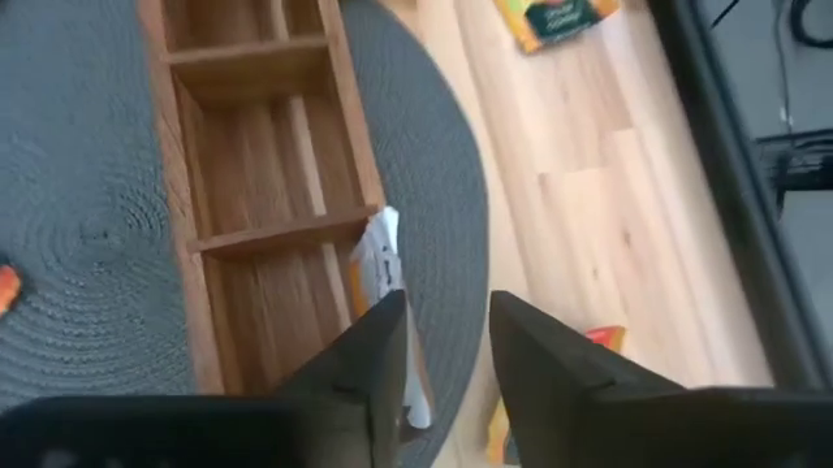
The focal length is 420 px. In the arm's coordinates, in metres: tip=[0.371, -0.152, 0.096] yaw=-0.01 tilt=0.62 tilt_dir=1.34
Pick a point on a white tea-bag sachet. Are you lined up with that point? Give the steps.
White tea-bag sachet: pixel (382, 276)
Spot straight below the gripper: (402, 324)
Offset right in the picture ≈ -0.016 m
Offset up in the picture ≈ 0.012 m
Picture right, in the arm's axes = (cos(yaw), sin(yaw)) = (cos(-0.01), sin(-0.01)) = (1.000, -0.010)
Picture up, in the arm's axes = (-sin(yaw), cos(yaw)) = (0.010, 1.000)
Move = offset right × picture right + offset up × picture up = -0.016 × (1.000, -0.010) + 0.012 × (0.010, 1.000) = (-0.016, 0.012) m
New position = tip + move = (0.371, -0.152) + (-0.016, 0.012) = (0.355, -0.140) m
Length of the move = √((-0.016)² + 0.012²) = 0.02000 m
Lined up (within 0.02 m)? 0.02000 ≥ 0.02, so no
